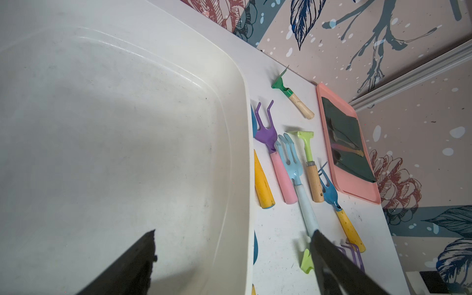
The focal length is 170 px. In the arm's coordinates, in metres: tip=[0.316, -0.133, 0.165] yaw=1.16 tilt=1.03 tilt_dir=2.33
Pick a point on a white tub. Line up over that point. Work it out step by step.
White tub: at (125, 143)
Going straight down, the gripper lands at: (169, 233)
Offset right in the picture ≈ -0.071 m
Offset up in the picture ≈ 0.097 m
Picture right, in the arm's axes = (cos(yaw), sin(yaw)) = (cos(1.16), sin(1.16)) = (0.399, 0.917)
Picture up, in the arm's axes = (-sin(yaw), cos(yaw)) = (-0.917, 0.399)
Move = offset right · picture right + offset up · picture up = -0.071 · (0.399, 0.917) + 0.097 · (-0.917, 0.399) = (-0.117, -0.026) m
New position = tip + move = (0.316, -0.133) + (-0.117, -0.026) = (0.199, -0.159) m
Distance to move = √((-0.117)² + (-0.026)²) = 0.120 m
Lined up before the move (within 0.02 m)? 0.120 ≥ 0.02, so no
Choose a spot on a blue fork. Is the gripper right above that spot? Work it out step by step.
Blue fork: at (294, 168)
Going straight down, the gripper lands at: (169, 233)
Offset right in the picture ≈ 0.249 m
Offset up in the picture ≈ 0.118 m
Picture right, in the arm's axes = (cos(yaw), sin(yaw)) = (cos(1.16), sin(1.16)) = (0.399, 0.917)
Picture up, in the arm's axes = (-sin(yaw), cos(yaw)) = (-0.917, 0.399)
Move = offset right · picture right + offset up · picture up = 0.249 · (0.399, 0.917) + 0.118 · (-0.917, 0.399) = (-0.009, 0.275) m
New position = tip + move = (0.316, -0.133) + (-0.009, 0.275) = (0.307, 0.142) m
Distance to move = √((-0.009)² + 0.275²) = 0.275 m
Lined up (within 0.02 m)? 0.275 ≥ 0.02, so no
